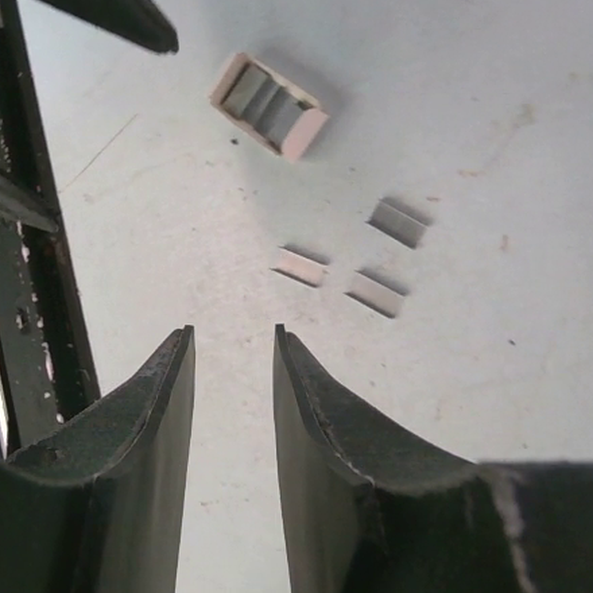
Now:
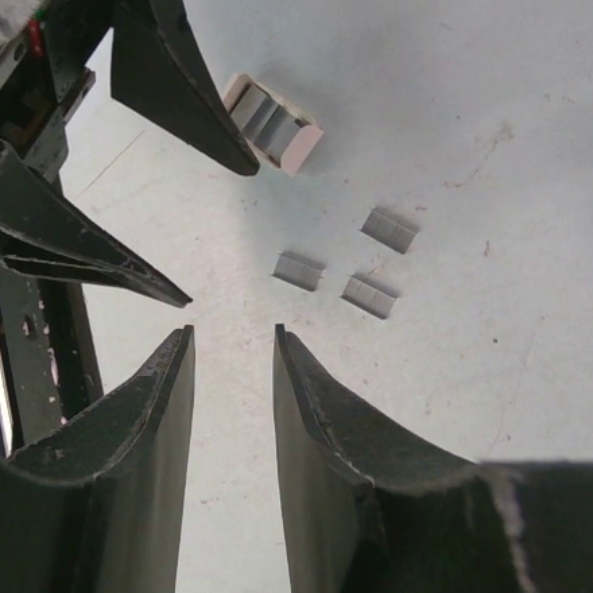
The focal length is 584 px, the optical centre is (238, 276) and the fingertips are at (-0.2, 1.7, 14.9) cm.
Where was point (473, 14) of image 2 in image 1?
out of view
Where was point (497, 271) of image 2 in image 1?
[516, 267]
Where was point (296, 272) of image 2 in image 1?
[299, 267]
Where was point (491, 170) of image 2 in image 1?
[510, 157]
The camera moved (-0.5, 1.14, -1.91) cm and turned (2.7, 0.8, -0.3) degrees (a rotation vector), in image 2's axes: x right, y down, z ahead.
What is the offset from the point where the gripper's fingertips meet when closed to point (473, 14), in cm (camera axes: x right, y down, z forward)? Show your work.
In image 1: out of view, so can't triangulate
Depth by eye ≈ 28.8 cm
Right of the camera ≈ 11.8 cm
Down from the camera ≈ -13.1 cm
Offset = (right, down, depth) - fingertips = (11.8, -13.1, 28.8) - (-0.2, 1.7, 14.9) = (12.0, -14.8, 13.9) cm
If I closed now, would that point be between the fingertips? no
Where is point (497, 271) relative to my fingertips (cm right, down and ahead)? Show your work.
In image 1: (516, 267)
Lens distortion: small
With the camera's turn undone = (516, 267) rotated by (-2.7, -0.8, 0.3) degrees = (506, 296)
Disparity in y = 296 - 271 = 25 px
Pixels from centre = 296 - 276 = 20 px
Depth = (focal length * move down - pixels from centre * move ahead) / disparity = (584 * 1.14 - 20 * (-1.91)) / 25 = (665.76 - (-38.2)) / 25 = 703.96 / 25 = 28.2 cm
Right of the camera = (x - centre x) * depth / focal length = (497 - 238) * 28.2 / 584 = 12.5 cm
Down from the camera = (y - centre y) * depth / focal length = (271 - 276) * 28.2 / 584 = -0.2 cm
Offset = (right, down, depth) - fingertips = (12.5, -0.2, 28.2) - (-0.2, 1.7, 14.9) = (12.7, -1.9, 13.3) cm
If I closed now, would that point be between the fingertips? no
